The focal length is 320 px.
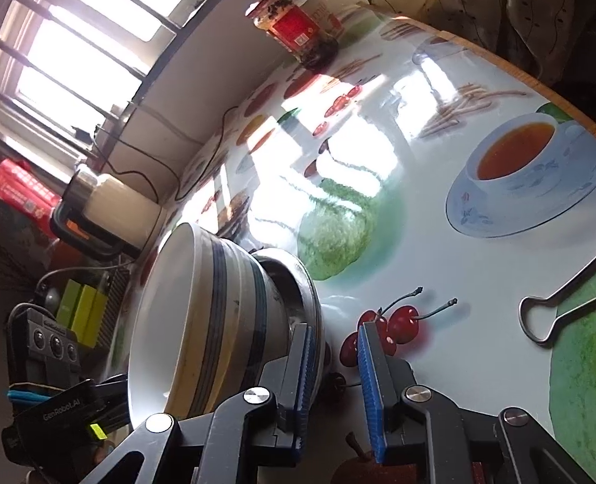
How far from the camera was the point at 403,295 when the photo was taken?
0.153 metres

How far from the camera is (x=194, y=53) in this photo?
592 mm

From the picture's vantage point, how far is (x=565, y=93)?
37.0cm

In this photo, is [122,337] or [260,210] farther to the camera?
[122,337]

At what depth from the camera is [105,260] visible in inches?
22.42

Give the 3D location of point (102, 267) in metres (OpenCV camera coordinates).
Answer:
(-0.540, 0.065, 0.760)

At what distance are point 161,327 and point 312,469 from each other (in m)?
0.121

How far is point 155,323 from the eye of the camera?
18.3 centimetres

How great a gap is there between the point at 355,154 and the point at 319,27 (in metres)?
0.279

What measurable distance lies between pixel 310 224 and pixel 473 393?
168 mm

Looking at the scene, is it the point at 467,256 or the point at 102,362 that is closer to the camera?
the point at 467,256

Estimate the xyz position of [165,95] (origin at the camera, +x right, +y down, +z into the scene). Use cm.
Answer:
(-31.9, -34.3, 65.2)

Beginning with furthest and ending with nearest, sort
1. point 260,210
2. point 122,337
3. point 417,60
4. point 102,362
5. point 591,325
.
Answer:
point 102,362
point 122,337
point 260,210
point 417,60
point 591,325

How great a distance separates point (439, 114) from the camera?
0.191 metres

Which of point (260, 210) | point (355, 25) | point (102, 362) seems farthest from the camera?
point (102, 362)

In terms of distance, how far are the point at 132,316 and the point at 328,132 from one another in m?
0.485

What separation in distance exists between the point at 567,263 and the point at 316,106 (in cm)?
31.0

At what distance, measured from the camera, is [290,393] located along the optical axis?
0.080 meters

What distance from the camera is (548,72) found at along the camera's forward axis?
31.2cm

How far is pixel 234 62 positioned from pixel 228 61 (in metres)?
0.013

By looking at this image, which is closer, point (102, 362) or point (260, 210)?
point (260, 210)

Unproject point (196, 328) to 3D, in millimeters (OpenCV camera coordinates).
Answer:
(-35, 29, 103)

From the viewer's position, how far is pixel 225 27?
1.832 feet
